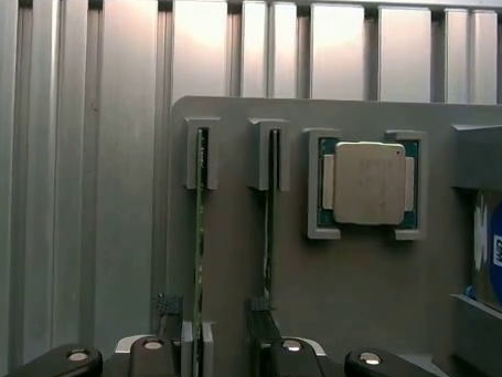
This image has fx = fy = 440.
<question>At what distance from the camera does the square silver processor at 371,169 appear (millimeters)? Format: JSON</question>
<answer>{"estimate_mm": 227}</answer>
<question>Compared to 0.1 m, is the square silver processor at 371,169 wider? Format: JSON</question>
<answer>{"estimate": false}</answer>
